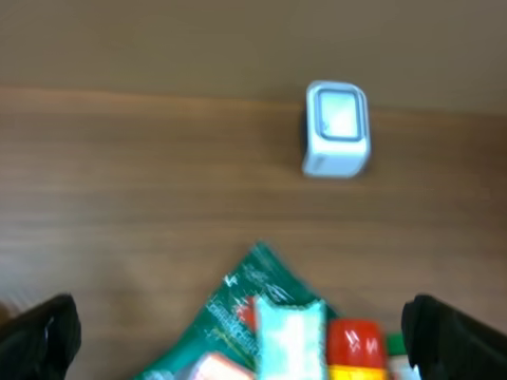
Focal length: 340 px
Input: Would shifting the white barcode scanner a little to the right in the picture bring it closer to the green package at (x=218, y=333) there?
Output: no
Input: Suppose the white barcode scanner is to be moved into the green package's column of the photo. Is the needed shift toward the right?
Output: no
